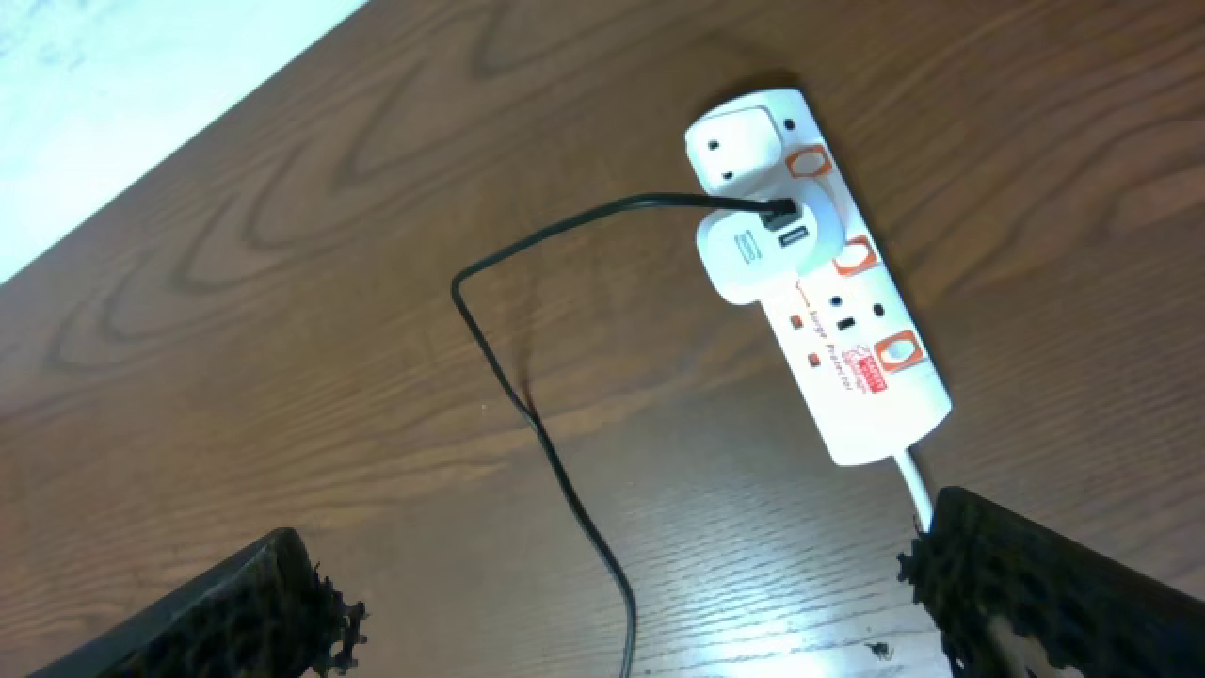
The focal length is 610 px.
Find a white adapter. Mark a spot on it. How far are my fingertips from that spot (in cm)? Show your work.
Where the fingertips would meet: pixel (595, 560), depth: about 9.5 cm
White adapter: pixel (814, 274), depth: about 32.5 cm
Ahead = object depth - fingertip depth = 32.5 - 9.5 = 23.0 cm
Right of the fingertips: about 11.6 cm
Down from the fingertips: about -6.8 cm
Total distance = sqrt(ahead^2 + right^2 + down^2) = sqrt(23.0^2 + 11.6^2 + (-6.8)^2) = 26.6 cm
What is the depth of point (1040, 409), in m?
0.316
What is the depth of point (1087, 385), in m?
0.308
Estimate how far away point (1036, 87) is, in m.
0.314
